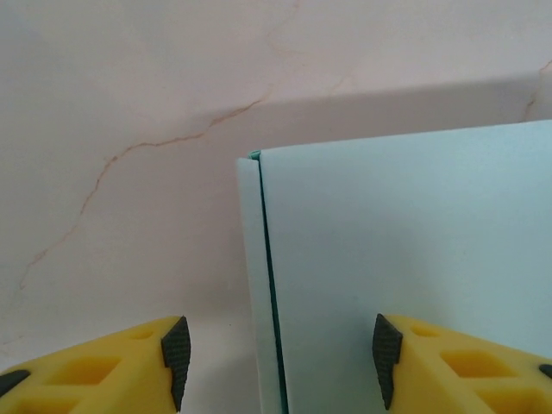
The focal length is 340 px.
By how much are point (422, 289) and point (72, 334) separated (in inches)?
5.26

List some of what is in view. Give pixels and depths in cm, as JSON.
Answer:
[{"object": "paper box", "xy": [405, 267], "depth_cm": 11.2}]

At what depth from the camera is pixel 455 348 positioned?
0.071m

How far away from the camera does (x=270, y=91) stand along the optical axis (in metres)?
0.149

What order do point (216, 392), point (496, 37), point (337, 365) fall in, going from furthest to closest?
point (496, 37), point (216, 392), point (337, 365)

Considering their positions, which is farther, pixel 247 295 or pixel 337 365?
pixel 247 295

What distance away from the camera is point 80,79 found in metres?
0.146

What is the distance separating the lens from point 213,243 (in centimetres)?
14.1

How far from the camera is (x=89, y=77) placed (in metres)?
0.147

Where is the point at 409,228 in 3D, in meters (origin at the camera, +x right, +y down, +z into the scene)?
(0.045, 0.008, 0.114)

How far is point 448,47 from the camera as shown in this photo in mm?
155

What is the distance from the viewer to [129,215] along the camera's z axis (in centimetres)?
14.1

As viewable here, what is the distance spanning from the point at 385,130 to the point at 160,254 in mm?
110

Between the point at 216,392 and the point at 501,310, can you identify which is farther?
the point at 216,392

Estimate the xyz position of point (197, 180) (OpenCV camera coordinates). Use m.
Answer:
(-0.033, -0.011, 0.143)

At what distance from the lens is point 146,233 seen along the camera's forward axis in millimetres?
140

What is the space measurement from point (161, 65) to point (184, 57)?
1.0 centimetres

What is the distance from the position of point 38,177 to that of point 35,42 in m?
0.060
